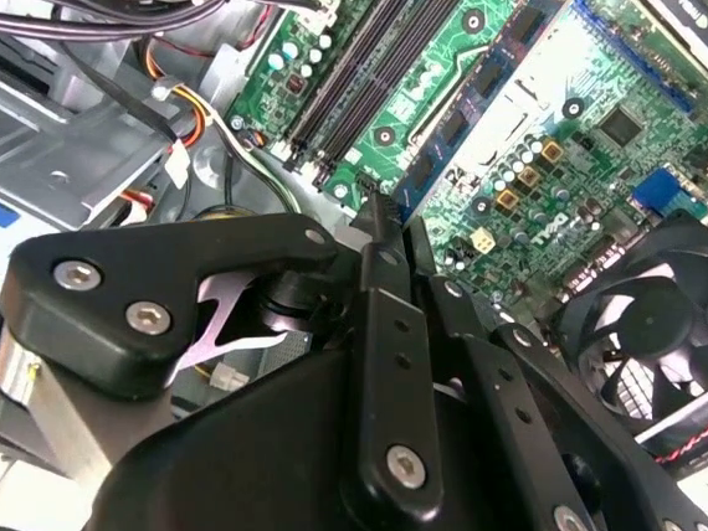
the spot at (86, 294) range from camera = 7 cm
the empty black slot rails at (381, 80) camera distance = 26 cm
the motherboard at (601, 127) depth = 28 cm
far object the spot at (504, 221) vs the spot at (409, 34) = The spot at (504, 221)
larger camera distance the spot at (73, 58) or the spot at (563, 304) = The spot at (563, 304)
